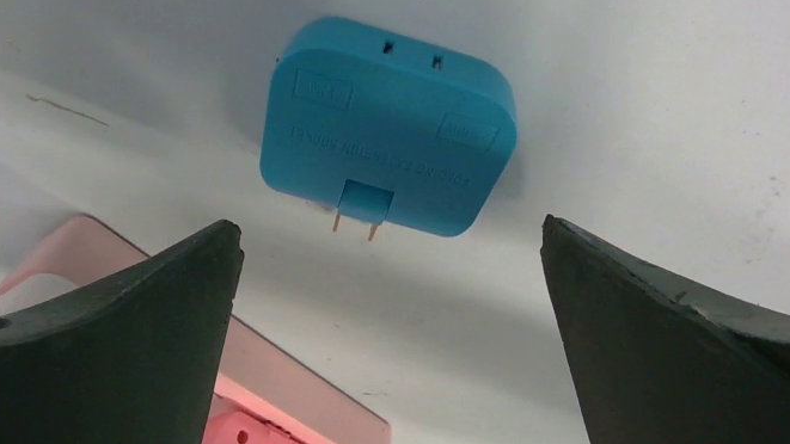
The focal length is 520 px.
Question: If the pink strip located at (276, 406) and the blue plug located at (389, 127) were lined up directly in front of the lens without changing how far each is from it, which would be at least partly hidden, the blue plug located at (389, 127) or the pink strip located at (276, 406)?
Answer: The pink strip.

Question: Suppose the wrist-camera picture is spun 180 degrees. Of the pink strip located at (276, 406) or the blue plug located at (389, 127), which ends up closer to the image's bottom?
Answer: The blue plug.

